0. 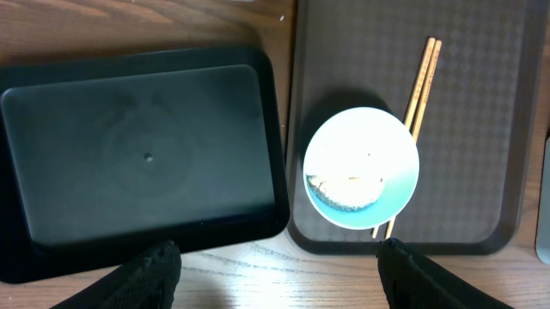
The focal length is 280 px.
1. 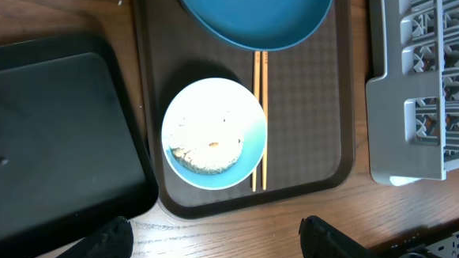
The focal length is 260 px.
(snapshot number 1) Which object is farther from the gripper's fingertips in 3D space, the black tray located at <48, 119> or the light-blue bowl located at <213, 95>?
The black tray.
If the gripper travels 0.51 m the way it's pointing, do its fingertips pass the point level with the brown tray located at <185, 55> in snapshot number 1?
Yes.
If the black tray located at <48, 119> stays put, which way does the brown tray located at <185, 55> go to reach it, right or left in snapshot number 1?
Left.
